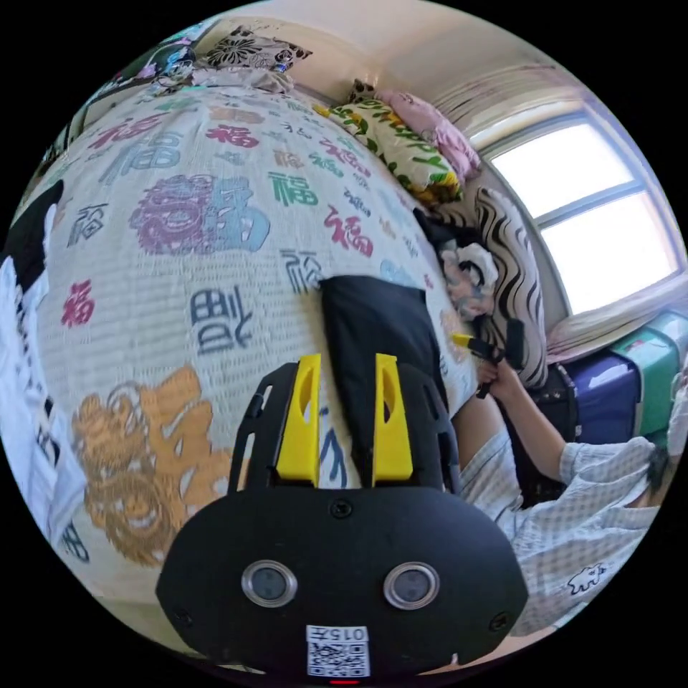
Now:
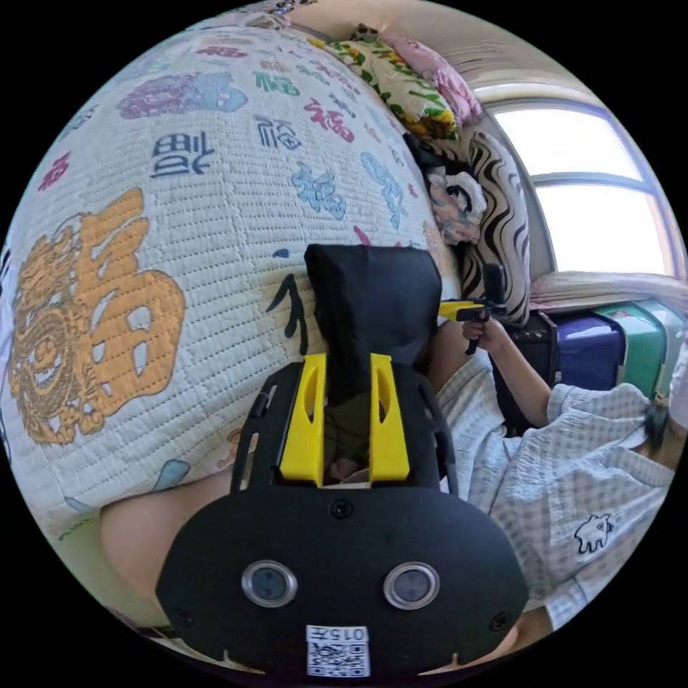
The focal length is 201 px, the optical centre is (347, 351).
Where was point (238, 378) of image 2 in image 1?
hidden
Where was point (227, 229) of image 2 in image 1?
hidden
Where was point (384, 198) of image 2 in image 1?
hidden
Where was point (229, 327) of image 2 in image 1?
hidden
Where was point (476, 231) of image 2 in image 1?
[491, 303]
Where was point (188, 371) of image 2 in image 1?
hidden
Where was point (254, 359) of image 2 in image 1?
hidden
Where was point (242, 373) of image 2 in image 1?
hidden
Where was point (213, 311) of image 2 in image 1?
hidden
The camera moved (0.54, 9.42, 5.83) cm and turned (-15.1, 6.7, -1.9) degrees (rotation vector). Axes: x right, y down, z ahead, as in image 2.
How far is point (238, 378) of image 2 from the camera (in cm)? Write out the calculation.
Same point in image 1: hidden, so can't triangulate
Depth by eye ≈ 13.1 cm
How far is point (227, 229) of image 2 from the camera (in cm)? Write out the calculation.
Same point in image 1: hidden, so can't triangulate
Depth by eye ≈ 12.3 cm
